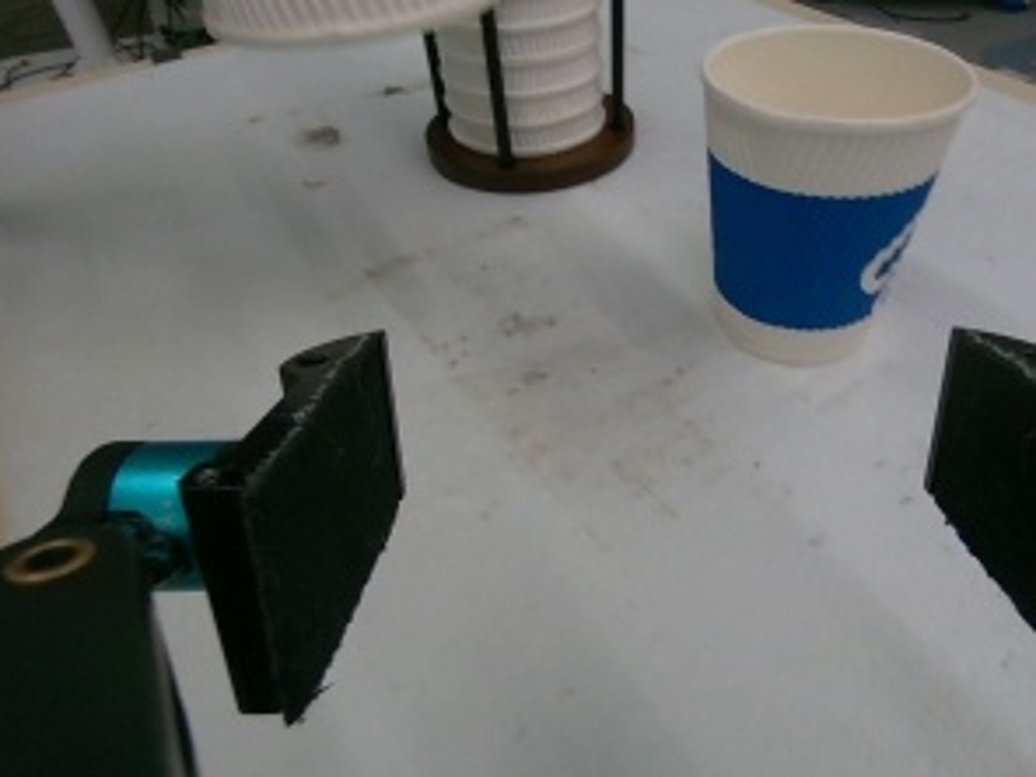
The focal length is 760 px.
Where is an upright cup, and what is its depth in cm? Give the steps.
Pixel: (824, 190)
Endpoints: (712, 194), (929, 194)
Span in pixels = 929 - 712 = 217 px
Physical span ~ 6.4 cm
Depth = focal length * physical span / span in pixels = 760 * 6.4 / 217 = 22.4 cm
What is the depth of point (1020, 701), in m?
0.18
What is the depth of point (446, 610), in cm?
20.3
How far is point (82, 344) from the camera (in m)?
0.29
